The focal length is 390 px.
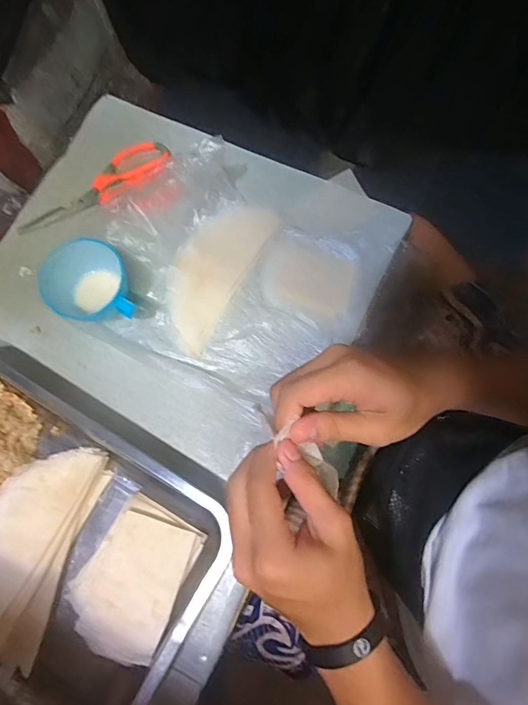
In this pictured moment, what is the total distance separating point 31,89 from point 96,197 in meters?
0.85

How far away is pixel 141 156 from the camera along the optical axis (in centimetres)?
49.4

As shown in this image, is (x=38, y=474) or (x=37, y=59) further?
(x=37, y=59)

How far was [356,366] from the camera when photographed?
0.26 meters

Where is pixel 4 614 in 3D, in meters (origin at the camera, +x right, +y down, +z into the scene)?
(-0.238, 0.240, 0.358)

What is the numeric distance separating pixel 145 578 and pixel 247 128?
1.28 metres

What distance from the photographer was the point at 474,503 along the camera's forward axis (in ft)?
1.25

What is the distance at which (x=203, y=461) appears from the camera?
41.4cm

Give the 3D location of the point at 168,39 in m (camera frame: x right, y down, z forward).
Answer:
(-0.268, -0.877, 1.094)

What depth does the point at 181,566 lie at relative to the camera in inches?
14.29

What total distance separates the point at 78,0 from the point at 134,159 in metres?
0.98

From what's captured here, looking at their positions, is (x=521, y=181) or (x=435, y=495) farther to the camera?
(x=521, y=181)

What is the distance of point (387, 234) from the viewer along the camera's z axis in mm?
458

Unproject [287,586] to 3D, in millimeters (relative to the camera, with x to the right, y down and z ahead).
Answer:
(13, 130, 217)

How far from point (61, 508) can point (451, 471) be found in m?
0.39

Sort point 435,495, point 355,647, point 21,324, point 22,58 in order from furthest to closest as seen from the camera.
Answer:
point 22,58
point 21,324
point 435,495
point 355,647

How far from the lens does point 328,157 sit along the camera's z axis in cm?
118.6

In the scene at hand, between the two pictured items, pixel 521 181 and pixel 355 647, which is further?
pixel 521 181

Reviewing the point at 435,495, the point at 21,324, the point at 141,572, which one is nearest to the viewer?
the point at 141,572

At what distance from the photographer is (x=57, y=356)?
1.453 feet

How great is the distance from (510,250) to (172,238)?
104.1 centimetres

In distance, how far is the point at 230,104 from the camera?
1200mm

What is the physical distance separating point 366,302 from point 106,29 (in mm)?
1250
